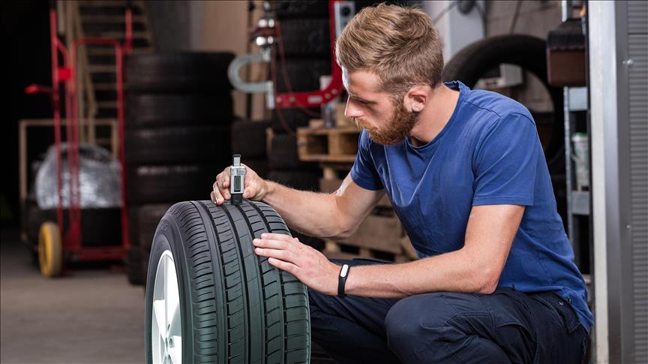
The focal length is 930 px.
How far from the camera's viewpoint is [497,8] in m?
4.82

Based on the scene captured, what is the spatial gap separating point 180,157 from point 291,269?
13.5ft

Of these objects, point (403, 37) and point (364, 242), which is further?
point (364, 242)

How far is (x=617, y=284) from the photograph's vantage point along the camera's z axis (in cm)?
187

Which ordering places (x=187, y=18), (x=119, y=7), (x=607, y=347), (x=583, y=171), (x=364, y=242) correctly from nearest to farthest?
(x=607, y=347) → (x=583, y=171) → (x=364, y=242) → (x=187, y=18) → (x=119, y=7)

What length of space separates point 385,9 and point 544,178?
513 millimetres

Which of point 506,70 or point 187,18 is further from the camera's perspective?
point 187,18

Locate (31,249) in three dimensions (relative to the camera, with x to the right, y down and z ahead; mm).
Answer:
(-2298, 531, 7340)

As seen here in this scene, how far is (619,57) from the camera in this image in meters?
1.84

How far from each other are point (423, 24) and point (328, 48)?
2992mm

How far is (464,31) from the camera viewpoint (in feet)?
15.9

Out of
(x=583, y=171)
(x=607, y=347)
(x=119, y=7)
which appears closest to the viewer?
(x=607, y=347)

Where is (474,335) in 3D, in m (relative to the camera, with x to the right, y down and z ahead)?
(0.32, 0.32, 1.97)

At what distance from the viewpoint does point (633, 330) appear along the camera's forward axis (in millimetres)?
1882

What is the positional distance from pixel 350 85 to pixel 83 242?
5.16 m

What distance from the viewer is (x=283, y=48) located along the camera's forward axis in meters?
4.93

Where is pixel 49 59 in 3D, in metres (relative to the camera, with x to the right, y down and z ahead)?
(-3.84, -1.71, 13.04)

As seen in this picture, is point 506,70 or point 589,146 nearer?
point 589,146

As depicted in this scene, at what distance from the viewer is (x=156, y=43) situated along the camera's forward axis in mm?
9586

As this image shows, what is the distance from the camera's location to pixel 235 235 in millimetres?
1975

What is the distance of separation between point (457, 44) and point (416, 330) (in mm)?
3111

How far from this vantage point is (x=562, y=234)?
2.13 meters

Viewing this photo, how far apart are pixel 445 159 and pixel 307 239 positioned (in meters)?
0.73
